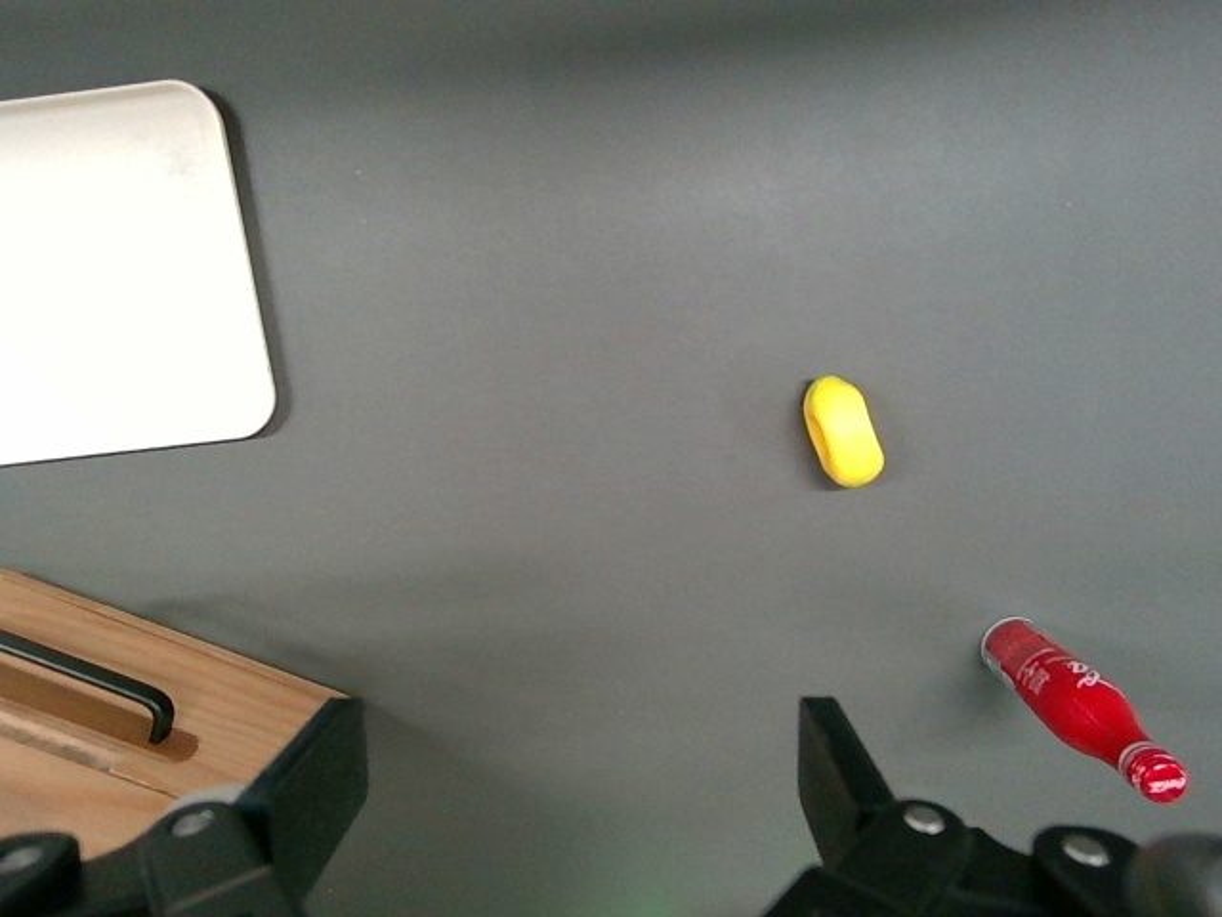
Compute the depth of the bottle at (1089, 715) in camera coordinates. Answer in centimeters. That's 48.0 cm.
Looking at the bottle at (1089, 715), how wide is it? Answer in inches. 1.9 in wide.
